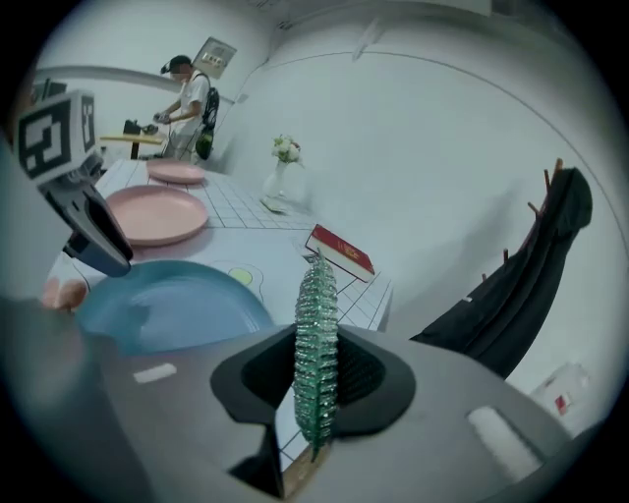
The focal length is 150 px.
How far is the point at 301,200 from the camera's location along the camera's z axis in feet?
3.318

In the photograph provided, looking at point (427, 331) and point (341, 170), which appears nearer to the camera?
point (427, 331)

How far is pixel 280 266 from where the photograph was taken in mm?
351

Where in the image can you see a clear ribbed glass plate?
[316, 345]

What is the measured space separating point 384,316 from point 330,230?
57.6cm

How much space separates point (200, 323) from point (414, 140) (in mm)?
1037

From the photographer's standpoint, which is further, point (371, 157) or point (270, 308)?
point (371, 157)

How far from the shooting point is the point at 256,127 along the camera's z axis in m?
1.277

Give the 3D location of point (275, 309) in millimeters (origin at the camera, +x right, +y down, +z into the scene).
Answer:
(-66, 100, 246)

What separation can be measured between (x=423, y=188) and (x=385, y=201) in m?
0.200

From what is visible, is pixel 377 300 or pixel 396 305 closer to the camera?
pixel 377 300

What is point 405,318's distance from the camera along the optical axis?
2.228ft

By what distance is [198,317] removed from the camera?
15.6 cm

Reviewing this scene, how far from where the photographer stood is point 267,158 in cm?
118.9

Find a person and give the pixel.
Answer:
(188,103)

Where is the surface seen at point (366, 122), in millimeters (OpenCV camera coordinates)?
(314, -781, 696)

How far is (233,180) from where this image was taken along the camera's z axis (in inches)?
27.24

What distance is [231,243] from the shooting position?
0.319 meters

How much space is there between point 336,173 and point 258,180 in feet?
2.661
